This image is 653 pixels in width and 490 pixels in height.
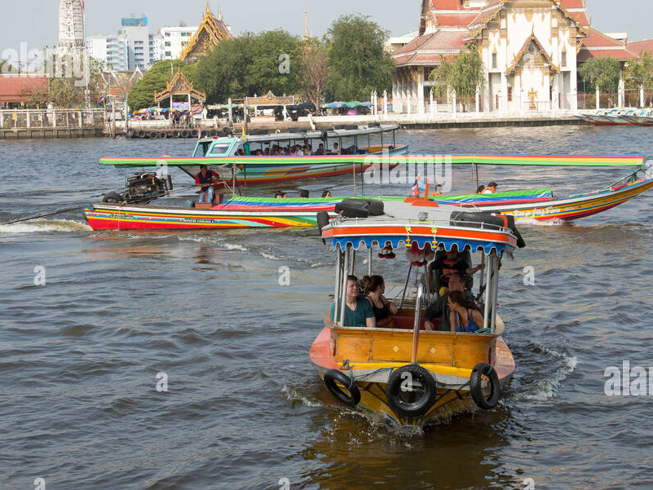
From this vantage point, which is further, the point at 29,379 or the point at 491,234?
the point at 29,379

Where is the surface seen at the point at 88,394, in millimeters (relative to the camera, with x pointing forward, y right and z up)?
(11975, -2916, -1831)

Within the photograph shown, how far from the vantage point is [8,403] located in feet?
38.7

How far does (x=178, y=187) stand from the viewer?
27755 mm

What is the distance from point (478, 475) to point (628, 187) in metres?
15.3

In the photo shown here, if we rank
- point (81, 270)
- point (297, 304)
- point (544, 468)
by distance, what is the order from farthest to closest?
point (81, 270)
point (297, 304)
point (544, 468)

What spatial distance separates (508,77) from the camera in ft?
256

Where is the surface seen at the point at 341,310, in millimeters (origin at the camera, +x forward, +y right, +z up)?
(10536, 167, -724)

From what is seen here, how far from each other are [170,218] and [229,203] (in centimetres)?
149

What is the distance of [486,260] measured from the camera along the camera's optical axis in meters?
10.2

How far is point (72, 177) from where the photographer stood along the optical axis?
1668 inches

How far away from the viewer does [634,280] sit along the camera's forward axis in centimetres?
1731

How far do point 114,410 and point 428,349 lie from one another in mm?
4035

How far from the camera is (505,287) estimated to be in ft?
56.1

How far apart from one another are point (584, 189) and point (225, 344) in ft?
64.4

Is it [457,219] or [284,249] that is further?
[284,249]

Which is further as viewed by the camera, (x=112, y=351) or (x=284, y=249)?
(x=284, y=249)

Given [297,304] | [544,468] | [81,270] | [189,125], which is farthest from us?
[189,125]

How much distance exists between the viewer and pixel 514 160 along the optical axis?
22.8m

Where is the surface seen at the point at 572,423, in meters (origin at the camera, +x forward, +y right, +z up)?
(10.29, 2.72, -1.98)

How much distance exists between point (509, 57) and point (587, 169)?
40374mm

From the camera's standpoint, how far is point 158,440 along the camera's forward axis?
1035 centimetres

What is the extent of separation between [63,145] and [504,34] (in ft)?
119
